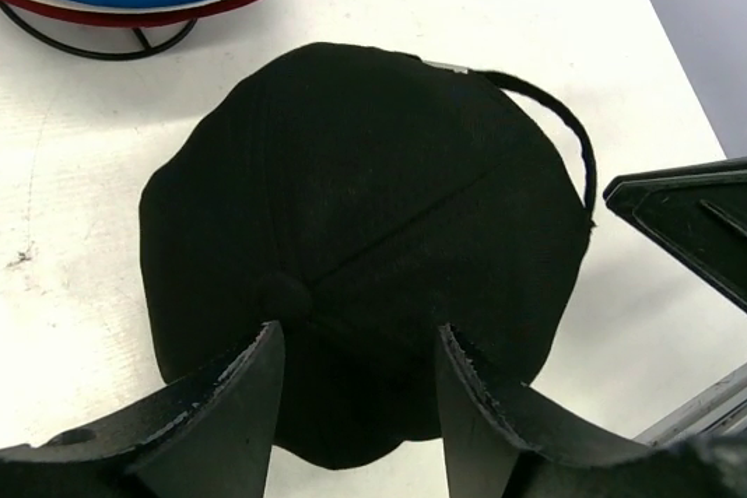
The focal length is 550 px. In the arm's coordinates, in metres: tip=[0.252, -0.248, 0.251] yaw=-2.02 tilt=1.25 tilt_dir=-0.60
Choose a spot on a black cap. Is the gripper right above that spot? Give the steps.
Black cap: at (365, 200)
Spot straight below the gripper: (347, 341)
Gap right in the picture ≈ -0.002 m
Gap up in the picture ≈ 0.037 m
Picture right, in the arm's axes = (cos(yaw), sin(yaw)) = (cos(-2.02), sin(-2.02)) = (-0.434, -0.901)
Picture up, in the arm's axes = (-sin(yaw), cos(yaw)) = (0.901, -0.434)
Move = gap right × picture right + gap up × picture up = -0.002 × (-0.434, -0.901) + 0.037 × (0.901, -0.434) = (0.034, -0.014) m
Target = tip + move = (0.252, -0.248) + (0.034, -0.014) = (0.286, -0.262) m
Length of the move = √(0.034² + (-0.014)²) = 0.037 m
Lined up (within 0.02 m)? 0.037 ≥ 0.02, so no
